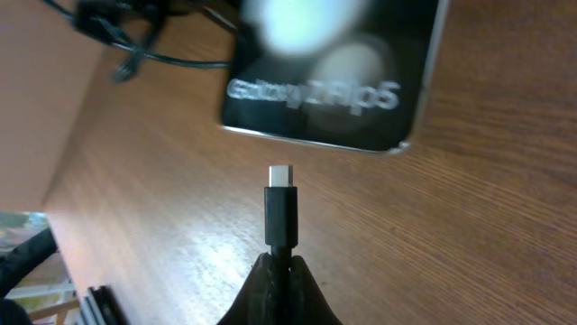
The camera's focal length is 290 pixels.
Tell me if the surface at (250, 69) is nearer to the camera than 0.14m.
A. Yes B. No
A.

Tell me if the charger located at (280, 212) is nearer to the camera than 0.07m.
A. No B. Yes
A.

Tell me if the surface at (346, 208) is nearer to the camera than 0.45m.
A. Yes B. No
A.

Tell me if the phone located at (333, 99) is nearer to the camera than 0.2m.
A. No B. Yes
B.

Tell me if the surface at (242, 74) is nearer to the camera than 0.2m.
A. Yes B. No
A.

